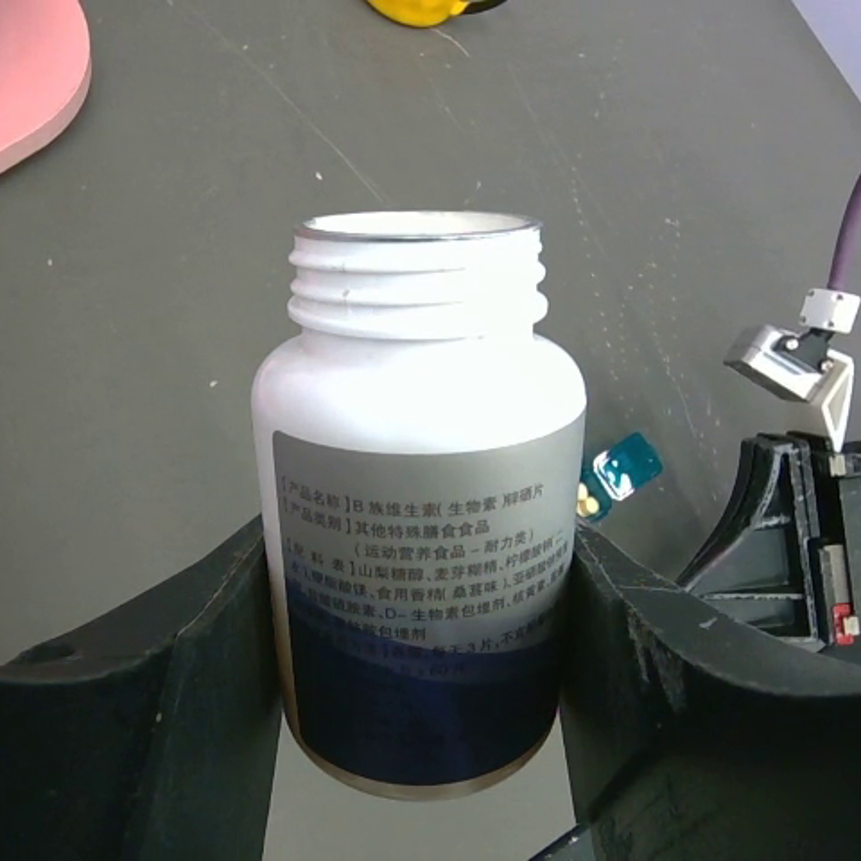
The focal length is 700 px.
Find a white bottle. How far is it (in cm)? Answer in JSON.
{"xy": [417, 420], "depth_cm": 8.7}
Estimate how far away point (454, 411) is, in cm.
8.7
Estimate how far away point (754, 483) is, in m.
0.36
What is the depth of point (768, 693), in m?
0.05
